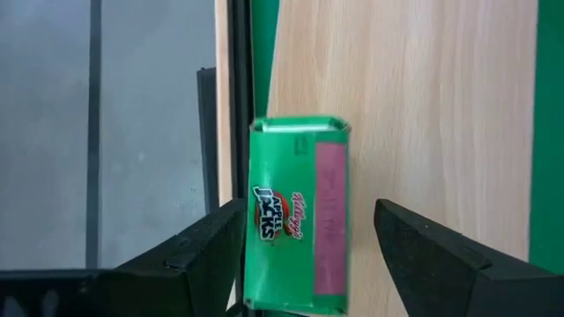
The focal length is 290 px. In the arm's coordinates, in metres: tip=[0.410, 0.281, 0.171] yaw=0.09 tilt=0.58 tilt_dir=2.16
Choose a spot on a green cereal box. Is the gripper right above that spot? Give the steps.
Green cereal box: at (298, 216)
Going straight down, the gripper lands at: (310, 210)
Error right in the image: about -0.003 m
Error up in the image: about -0.002 m
Image right, in the arm's axes = (cos(yaw), sin(yaw)) = (cos(0.09), sin(0.09)) = (0.996, 0.090)
Image up, in the arm's axes = (-sin(yaw), cos(yaw)) = (-0.090, 0.996)
Move = error right * image right + error up * image up = -0.003 * (0.996, 0.090) + (-0.002) * (-0.090, 0.996) = (-0.003, -0.002) m
Target = tip + move = (0.410, 0.281) + (-0.003, -0.002) = (0.407, 0.279) m
Distance to move = sqrt((-0.003)^2 + (-0.002)^2) = 0.004 m
Lined up (within 0.02 m)? 0.004 < 0.02, so yes
